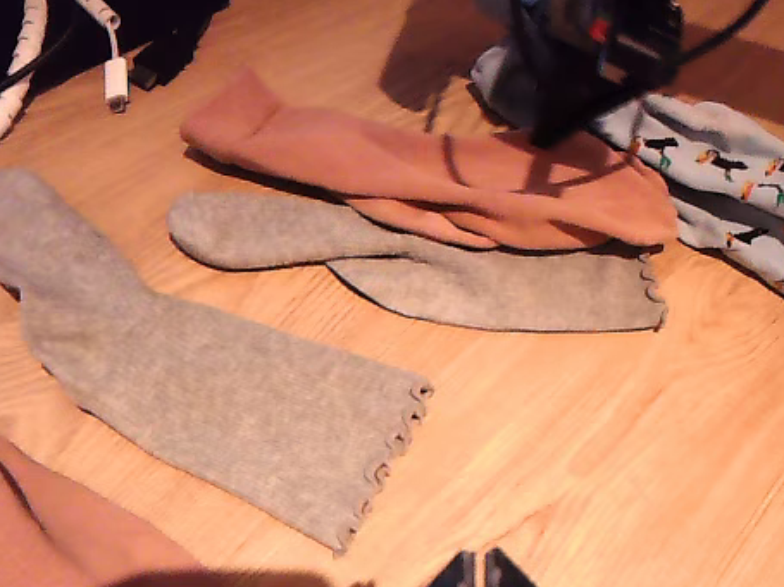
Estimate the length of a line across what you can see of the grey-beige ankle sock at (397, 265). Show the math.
True size ≈ 24.0 cm
Endpoints: (170, 226), (663, 312)
Size in the image = √((663 − 170)² + (312 − 226)²) = 500 px
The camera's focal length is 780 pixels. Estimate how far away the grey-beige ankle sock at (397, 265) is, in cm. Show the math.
Distance = focal length × true size ÷ size in the image = 780 × 24.0 ÷ 500 = 37.4 cm
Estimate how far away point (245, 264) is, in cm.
36.9
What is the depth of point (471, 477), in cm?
33.8
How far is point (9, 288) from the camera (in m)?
0.353
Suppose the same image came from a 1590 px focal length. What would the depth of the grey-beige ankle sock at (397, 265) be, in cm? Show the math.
Distance = focal length × true size ÷ size in the image = 1590 × 24.0 ÷ 500 = 76.3 cm
